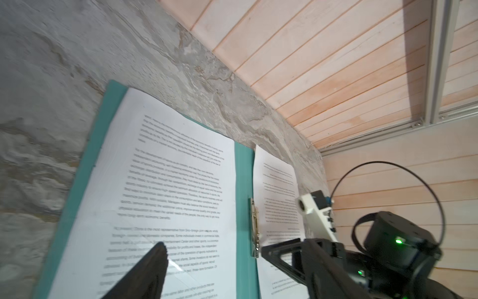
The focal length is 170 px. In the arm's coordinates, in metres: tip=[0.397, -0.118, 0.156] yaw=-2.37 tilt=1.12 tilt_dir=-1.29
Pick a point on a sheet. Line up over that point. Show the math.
Sheet: pixel (160, 192)
Going straight down, the gripper lands at: (140, 246)
Error right in the image ≈ 0.010 m
Error up in the image ≈ 0.057 m
Image right, in the arm's axes = (cos(yaw), sin(yaw)) = (cos(-2.37), sin(-2.37)) = (-0.717, -0.697)
Image up, in the arm's axes = (-sin(yaw), cos(yaw)) = (0.697, -0.717)
Move = error right · image right + error up · image up = 0.010 · (-0.717, -0.697) + 0.057 · (0.697, -0.717) = (0.033, -0.048) m
New position = tip + move = (0.397, -0.118) + (0.033, -0.048) = (0.430, -0.166) m
Distance to move = √(0.033² + (-0.048)²) = 0.058 m
Lined up before moving (within 0.02 m)? 0.058 ≥ 0.02, so no
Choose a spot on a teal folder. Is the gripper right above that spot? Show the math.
Teal folder: pixel (246, 268)
Going straight down, the gripper lands at: (140, 246)
Error right in the image ≈ 0.179 m
Error up in the image ≈ -0.034 m
Image right, in the arm's axes = (cos(yaw), sin(yaw)) = (cos(-2.37), sin(-2.37)) = (-0.717, -0.697)
Image up, in the arm's axes = (-sin(yaw), cos(yaw)) = (0.697, -0.717)
Move = error right · image right + error up · image up = 0.179 · (-0.717, -0.697) + (-0.034) · (0.697, -0.717) = (-0.152, -0.100) m
New position = tip + move = (0.397, -0.118) + (-0.152, -0.100) = (0.245, -0.218) m
Distance to move = √((-0.152)² + (-0.100)²) = 0.182 m
Lined up (within 0.02 m)? 0.182 ≥ 0.02, so no
